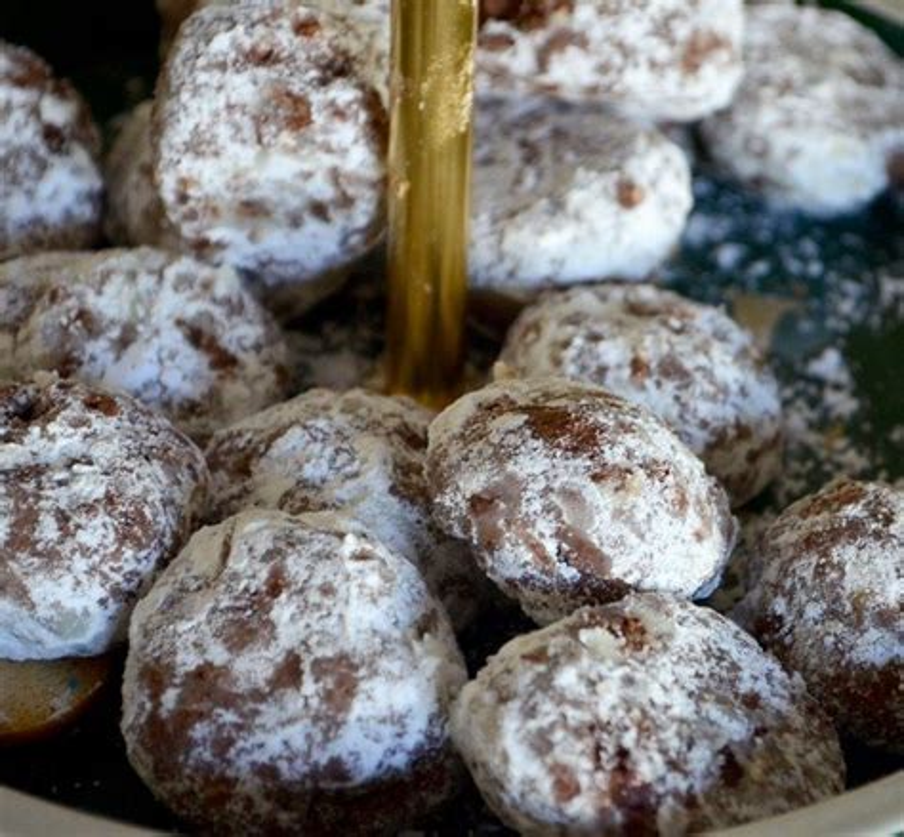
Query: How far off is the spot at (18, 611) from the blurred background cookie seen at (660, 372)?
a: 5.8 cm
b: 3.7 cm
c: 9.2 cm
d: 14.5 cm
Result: c
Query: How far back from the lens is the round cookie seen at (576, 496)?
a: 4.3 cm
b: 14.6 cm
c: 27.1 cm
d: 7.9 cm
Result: c
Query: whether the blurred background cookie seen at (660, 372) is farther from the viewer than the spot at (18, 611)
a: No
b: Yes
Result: b
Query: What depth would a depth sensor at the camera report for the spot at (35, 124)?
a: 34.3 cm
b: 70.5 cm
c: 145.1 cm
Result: a
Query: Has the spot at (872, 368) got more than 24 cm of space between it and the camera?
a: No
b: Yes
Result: b
